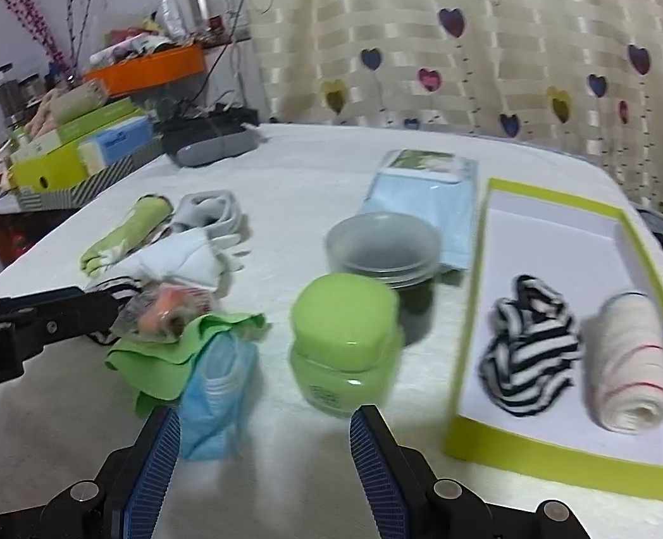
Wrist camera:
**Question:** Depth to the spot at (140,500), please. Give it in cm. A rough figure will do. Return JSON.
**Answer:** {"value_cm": 7}

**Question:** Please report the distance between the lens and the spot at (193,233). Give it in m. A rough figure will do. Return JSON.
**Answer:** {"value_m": 0.28}

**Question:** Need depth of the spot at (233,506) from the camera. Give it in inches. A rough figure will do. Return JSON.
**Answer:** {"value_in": 6}

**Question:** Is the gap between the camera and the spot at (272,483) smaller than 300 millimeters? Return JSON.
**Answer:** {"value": true}

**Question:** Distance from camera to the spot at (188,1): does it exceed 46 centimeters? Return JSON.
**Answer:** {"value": true}

